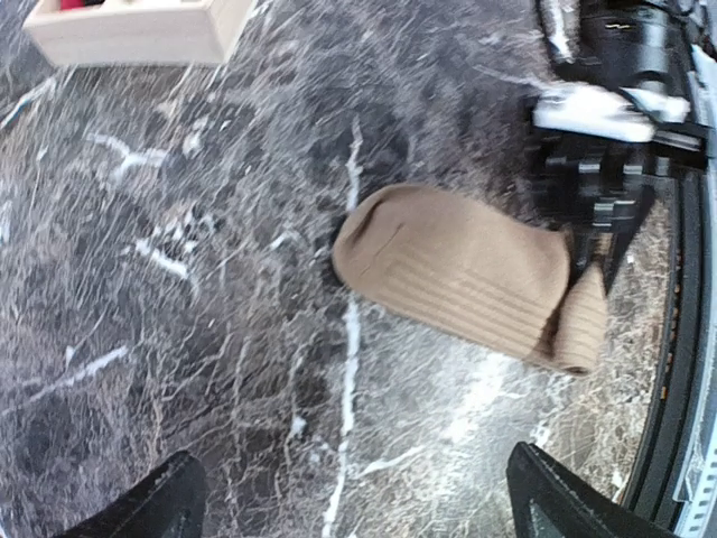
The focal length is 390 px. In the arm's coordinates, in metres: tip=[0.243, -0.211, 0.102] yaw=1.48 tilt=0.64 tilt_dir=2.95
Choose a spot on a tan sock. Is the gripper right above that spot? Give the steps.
Tan sock: at (434, 254)
Where the gripper would land: (343, 419)
Error right in the picture: about 0.048 m
Error up in the picture: about 0.083 m
Picture right, in the arm's axes = (cos(yaw), sin(yaw)) = (cos(1.48), sin(1.48)) = (0.091, 0.996)
Picture up, in the arm's axes = (-sin(yaw), cos(yaw)) = (-0.996, 0.091)
Move = error right * picture right + error up * picture up = 0.048 * (0.091, 0.996) + 0.083 * (-0.996, 0.091) = (-0.078, 0.055) m
Goal = tip + move = (0.243, -0.211) + (-0.078, 0.055) = (0.165, -0.156) m
Length of the move = sqrt((-0.078)^2 + 0.055^2) = 0.095 m
Lined up (within 0.02 m)? 0.095 >= 0.02, so no
